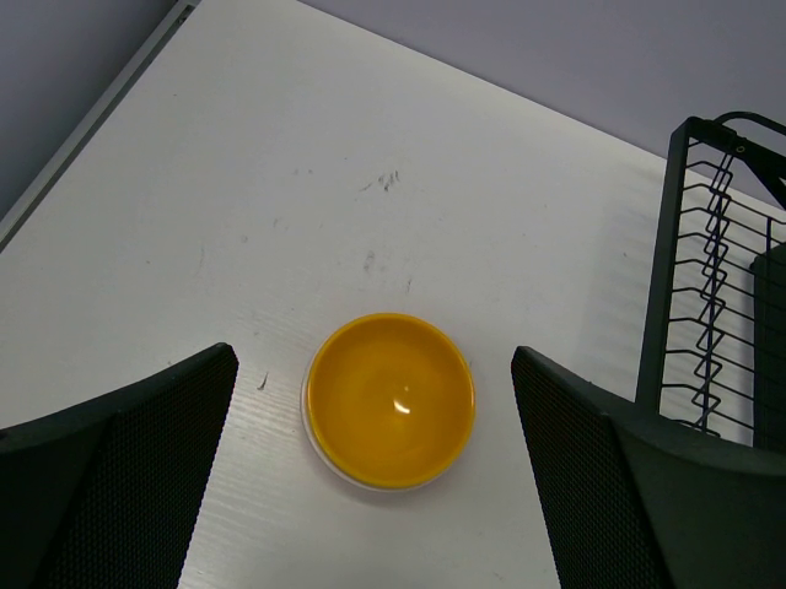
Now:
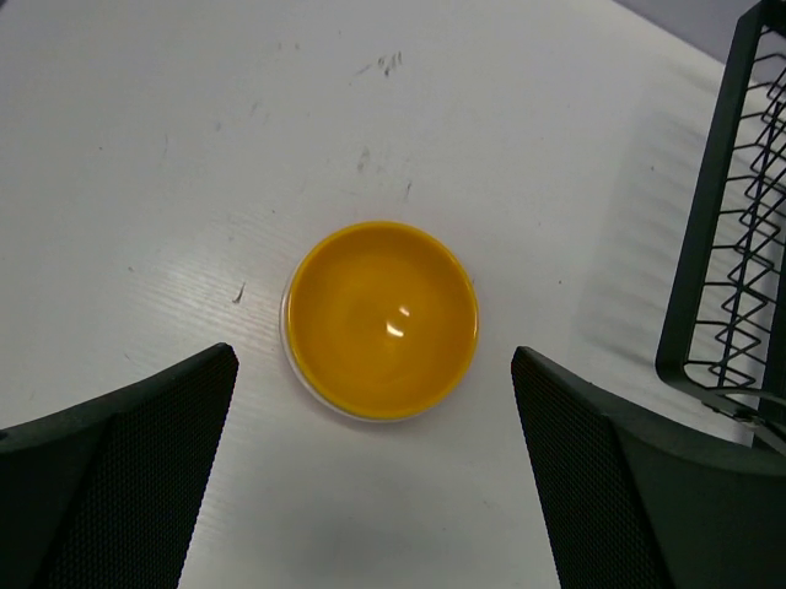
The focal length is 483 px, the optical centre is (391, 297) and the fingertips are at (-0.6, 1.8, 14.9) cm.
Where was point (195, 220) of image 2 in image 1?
[225, 318]
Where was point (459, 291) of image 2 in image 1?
[457, 371]
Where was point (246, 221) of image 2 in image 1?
[268, 318]
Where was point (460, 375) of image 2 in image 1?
[462, 445]
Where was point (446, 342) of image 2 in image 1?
[448, 417]
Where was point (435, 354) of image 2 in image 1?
[438, 428]
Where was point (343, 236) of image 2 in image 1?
[354, 326]
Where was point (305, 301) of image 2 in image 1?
[322, 384]
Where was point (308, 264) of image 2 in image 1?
[324, 352]
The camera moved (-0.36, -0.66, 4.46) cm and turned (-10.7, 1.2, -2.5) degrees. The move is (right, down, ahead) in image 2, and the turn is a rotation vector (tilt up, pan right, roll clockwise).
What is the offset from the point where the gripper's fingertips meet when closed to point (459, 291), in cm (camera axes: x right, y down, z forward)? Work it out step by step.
Same point in image 1: (457, 371)
Lens distortion: small
Without the rotation = (457, 371) rotated by (10.7, -1.2, 2.5) degrees = (445, 283)
Disparity in x = 445 - 459 = -14 px
Pixels from centre = 445 - 391 = 54 px
Depth = (focal length * move right - pixels from centre * move ahead) / disparity = (483 * (-0.36) - 54 * 4.46) / (-14) = (-173.88 - 240.84) / (-14) = -414.72 / (-14) = 29.6 cm
Right of the camera = (x - centre x) * depth / focal length = (459 - 391) * 29.6 / 483 = 4.2 cm
Down from the camera = (y - centre y) * depth / focal length = (291 - 297) * 29.6 / 483 = -0.4 cm
From the fingertips = (right, down, depth) - fingertips = (4.2, -0.4, 29.6) - (-0.6, 1.8, 14.9) = (4.8, -2.2, 14.7) cm
If I closed now, would that point be between the fingertips? no
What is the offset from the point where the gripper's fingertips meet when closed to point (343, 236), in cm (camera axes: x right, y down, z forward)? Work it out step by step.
Same point in image 1: (354, 326)
Lens distortion: small
Without the rotation = (354, 326) rotated by (10.7, -1.2, 2.5) degrees = (344, 234)
Disparity in y = 234 - 236 = -2 px, too small to triangulate
Depth ≈ 27.2 cm
Right of the camera = (x - centre x) * depth / focal length = (343 - 391) * 27.2 / 483 = -2.7 cm
Down from the camera = (y - centre y) * depth / focal length = (236 - 297) * 27.2 / 483 = -3.4 cm
From the fingertips = (right, down, depth) - fingertips = (-2.7, -3.4, 27.2) - (-0.6, 1.8, 14.9) = (-2.1, -5.2, 12.3) cm
If I closed now, would that point be between the fingertips? no
